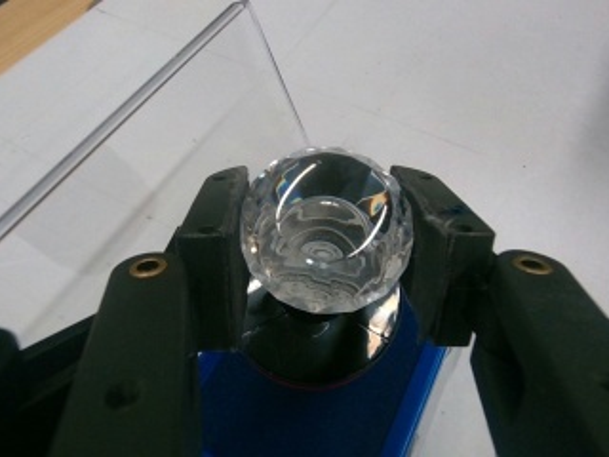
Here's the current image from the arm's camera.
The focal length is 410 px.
### From this vantage point, how far off is point <545, 149>, in meters?
About 0.229m.

### In this picture, how far from the camera is point <50, 417>, in meters?
About 0.062m.

### Please verify whether the lens is less than 0.1m from point <35, 227>. Return a boolean.
False

### At what distance from the camera does point <478, 19> appear, in meters?
About 0.289m.

### Does point <486, 119> sit beyond the 0.6m mark from the camera? Return a boolean.
False

